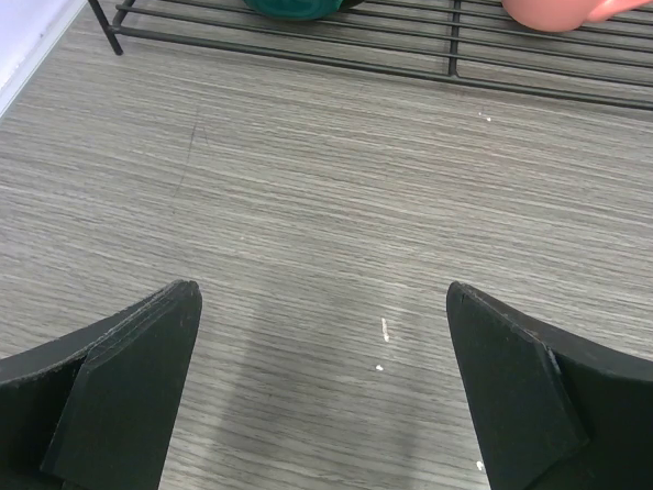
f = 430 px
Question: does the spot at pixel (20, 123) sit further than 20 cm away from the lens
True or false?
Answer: True.

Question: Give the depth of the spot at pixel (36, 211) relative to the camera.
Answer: 22.8 cm, roughly.

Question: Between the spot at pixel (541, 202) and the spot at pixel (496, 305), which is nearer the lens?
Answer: It's the spot at pixel (496, 305).

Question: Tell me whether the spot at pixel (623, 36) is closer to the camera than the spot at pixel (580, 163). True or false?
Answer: False.

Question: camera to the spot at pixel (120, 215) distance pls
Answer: The depth is 22.6 cm.

